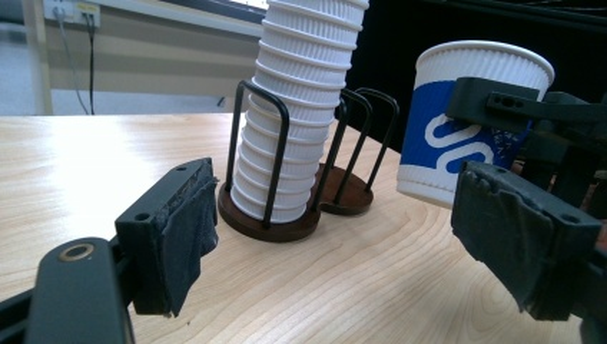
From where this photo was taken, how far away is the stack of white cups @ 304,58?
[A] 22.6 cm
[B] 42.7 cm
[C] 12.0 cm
A
